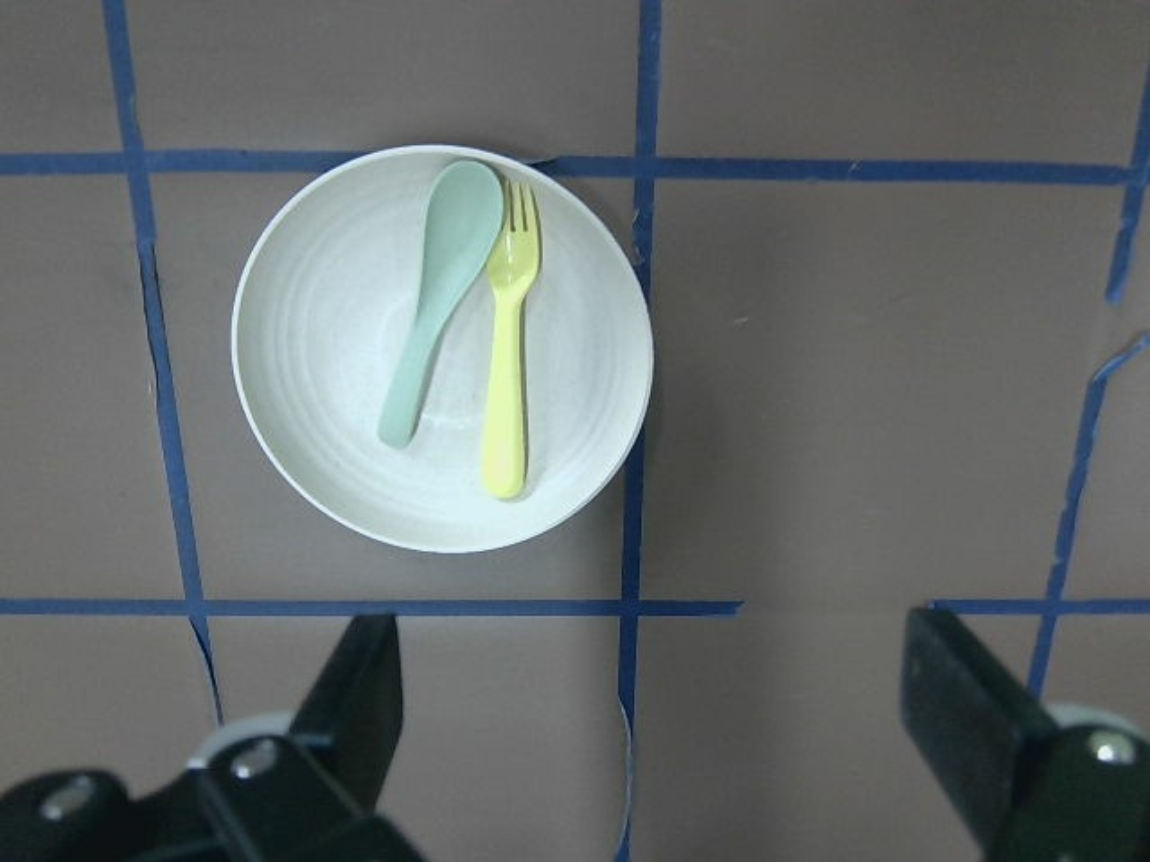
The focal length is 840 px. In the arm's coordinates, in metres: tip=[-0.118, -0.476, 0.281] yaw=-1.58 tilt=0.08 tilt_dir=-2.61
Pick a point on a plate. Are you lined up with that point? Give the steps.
Plate: pixel (329, 282)
Where the gripper would land: (602, 357)
Gap right in the image ≈ -0.132 m
Gap up in the image ≈ 0.041 m
Image right, in the arm's axes = (cos(yaw), sin(yaw)) = (cos(-1.58), sin(-1.58)) = (-0.009, -1.000)
Image up, in the arm's axes = (-sin(yaw), cos(yaw)) = (1.000, -0.009)
Move = gap right × image right + gap up × image up = -0.132 × (-0.009, -1.000) + 0.041 × (1.000, -0.009) = (0.042, 0.132) m
Goal = tip + move = (-0.118, -0.476) + (0.042, 0.132) = (-0.076, -0.344) m
Distance to move = √(0.042² + 0.132²) = 0.139 m
Lined up (within 0.02 m)? 0.139 ≥ 0.02, so no
